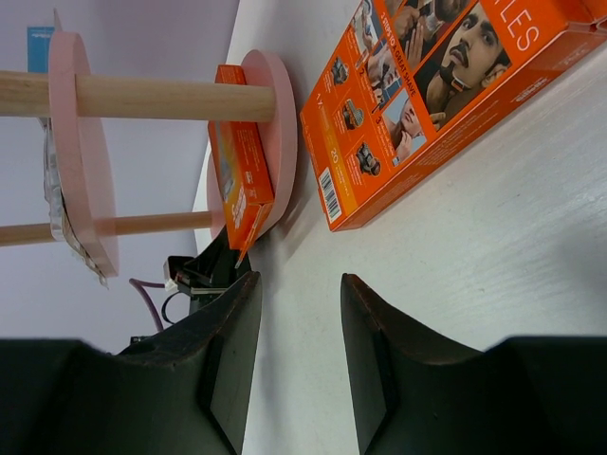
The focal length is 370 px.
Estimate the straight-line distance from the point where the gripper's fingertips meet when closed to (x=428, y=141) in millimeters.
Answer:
82

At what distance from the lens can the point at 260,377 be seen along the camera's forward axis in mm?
551

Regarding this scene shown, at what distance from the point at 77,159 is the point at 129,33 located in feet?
1.116

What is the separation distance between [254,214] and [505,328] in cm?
23.3

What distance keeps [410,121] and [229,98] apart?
18.0cm

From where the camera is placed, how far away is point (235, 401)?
0.311ft

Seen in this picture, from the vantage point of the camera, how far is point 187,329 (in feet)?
0.283

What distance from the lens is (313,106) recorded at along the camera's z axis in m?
0.263

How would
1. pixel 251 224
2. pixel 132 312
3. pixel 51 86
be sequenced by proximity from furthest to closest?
pixel 132 312 → pixel 251 224 → pixel 51 86

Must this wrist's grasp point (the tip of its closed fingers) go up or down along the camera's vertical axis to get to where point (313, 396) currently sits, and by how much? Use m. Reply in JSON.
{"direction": "down", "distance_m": 0.152}

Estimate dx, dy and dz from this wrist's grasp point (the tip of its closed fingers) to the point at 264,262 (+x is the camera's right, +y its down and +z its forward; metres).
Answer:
(-0.046, 0.028, 0.336)

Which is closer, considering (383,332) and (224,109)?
(383,332)

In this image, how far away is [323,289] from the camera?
0.330 metres

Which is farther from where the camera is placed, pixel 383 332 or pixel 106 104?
pixel 106 104

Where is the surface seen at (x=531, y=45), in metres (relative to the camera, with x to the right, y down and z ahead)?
(0.074, -0.058, 0.119)

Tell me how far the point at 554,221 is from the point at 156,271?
1.002m

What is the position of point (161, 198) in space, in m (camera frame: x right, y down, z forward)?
(-0.356, -0.071, 0.949)

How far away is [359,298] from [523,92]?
10.2cm

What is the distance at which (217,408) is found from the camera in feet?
0.250

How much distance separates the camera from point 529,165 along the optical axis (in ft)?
0.482

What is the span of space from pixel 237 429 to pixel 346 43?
0.670 feet

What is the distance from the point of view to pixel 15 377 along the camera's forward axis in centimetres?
3.1

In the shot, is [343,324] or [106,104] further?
[106,104]

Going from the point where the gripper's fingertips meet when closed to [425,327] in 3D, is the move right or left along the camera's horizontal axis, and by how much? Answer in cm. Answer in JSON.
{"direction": "right", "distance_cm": 3.2}

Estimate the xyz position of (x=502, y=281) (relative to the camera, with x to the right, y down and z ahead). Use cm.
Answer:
(8.8, 2.4, 16.3)

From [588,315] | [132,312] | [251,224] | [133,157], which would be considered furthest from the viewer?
[132,312]

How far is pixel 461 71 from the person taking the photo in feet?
0.472
